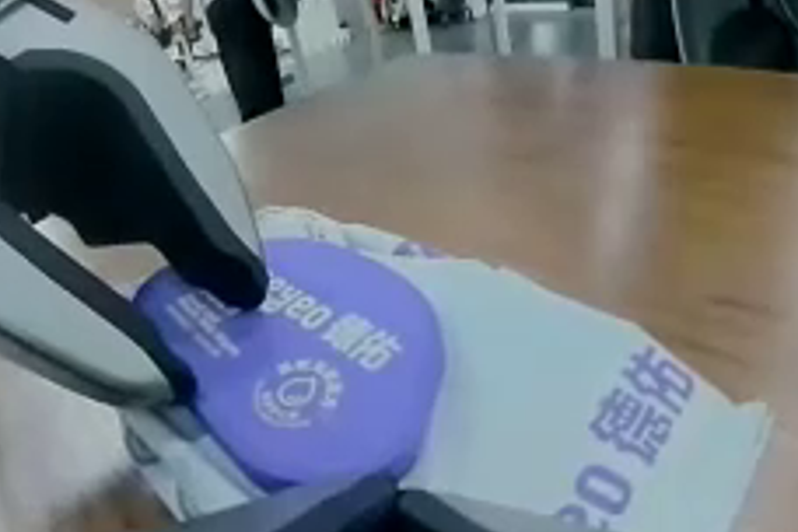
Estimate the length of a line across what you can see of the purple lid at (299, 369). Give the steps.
Real size ~ 6.5 cm
Opposite edges: (190, 400), (440, 331)
Size in the image = sqrt((440 - 190)**2 + (400 - 331)**2) = 259 px
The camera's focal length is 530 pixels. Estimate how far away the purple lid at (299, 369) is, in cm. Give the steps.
Depth = focal length * real size / size in the image = 530 * 6.5 / 259 = 13.3 cm
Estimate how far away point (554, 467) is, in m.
0.10
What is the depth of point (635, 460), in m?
0.09
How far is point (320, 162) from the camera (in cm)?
34.4
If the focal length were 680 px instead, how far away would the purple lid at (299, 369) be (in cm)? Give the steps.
Depth = focal length * real size / size in the image = 680 * 6.5 / 259 = 17.1 cm
